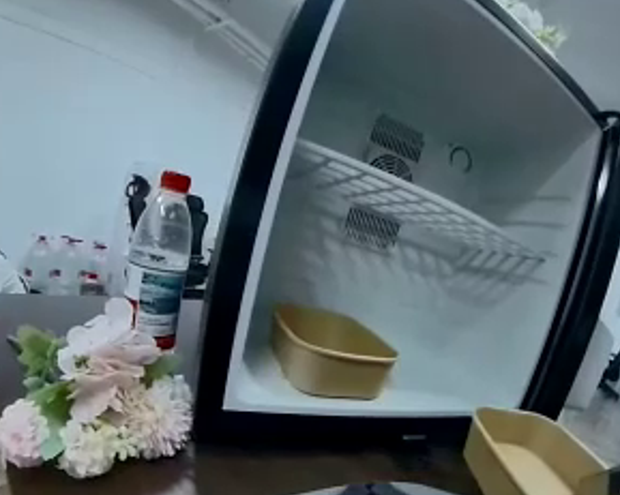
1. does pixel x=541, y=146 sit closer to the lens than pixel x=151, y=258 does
nope
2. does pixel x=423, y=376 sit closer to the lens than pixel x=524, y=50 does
nope
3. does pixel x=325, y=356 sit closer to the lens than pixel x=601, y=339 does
yep
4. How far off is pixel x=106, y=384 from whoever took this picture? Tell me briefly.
7.8 in from the camera.
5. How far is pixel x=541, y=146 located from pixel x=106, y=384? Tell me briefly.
I get 23.1 in.
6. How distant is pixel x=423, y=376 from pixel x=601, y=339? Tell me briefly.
I get 10.4 in.
